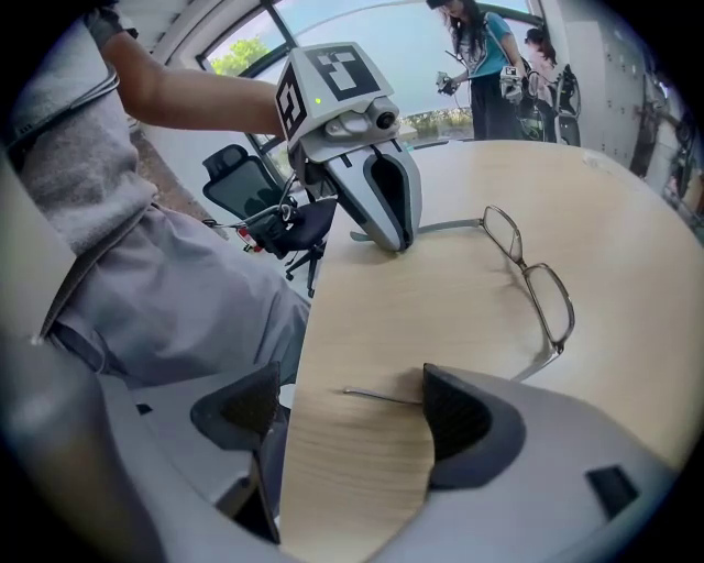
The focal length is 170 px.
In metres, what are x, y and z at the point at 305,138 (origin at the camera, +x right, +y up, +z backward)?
(-0.034, 0.114, -0.102)

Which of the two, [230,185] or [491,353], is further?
[230,185]

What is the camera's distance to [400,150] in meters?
0.131

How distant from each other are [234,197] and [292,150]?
133.7 centimetres

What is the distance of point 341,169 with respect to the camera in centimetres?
11.7

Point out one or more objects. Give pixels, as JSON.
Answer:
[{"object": "lenses", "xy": [534, 279]}]

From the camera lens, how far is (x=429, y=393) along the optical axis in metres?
0.070

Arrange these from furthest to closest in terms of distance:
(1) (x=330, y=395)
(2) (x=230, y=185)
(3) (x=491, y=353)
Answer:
(2) (x=230, y=185) > (1) (x=330, y=395) > (3) (x=491, y=353)

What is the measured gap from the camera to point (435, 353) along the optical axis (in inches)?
4.15

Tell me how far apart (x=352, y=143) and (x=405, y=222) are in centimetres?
8.4

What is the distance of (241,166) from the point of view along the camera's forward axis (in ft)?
3.219

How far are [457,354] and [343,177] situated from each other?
157 millimetres

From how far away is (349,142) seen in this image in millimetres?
111

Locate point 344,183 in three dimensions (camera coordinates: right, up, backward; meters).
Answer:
(-0.003, 0.081, -0.121)

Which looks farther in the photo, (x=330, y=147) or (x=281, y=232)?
(x=281, y=232)

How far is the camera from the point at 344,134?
103 millimetres

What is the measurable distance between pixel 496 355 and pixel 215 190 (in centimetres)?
155.8

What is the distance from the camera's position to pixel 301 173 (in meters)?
0.139
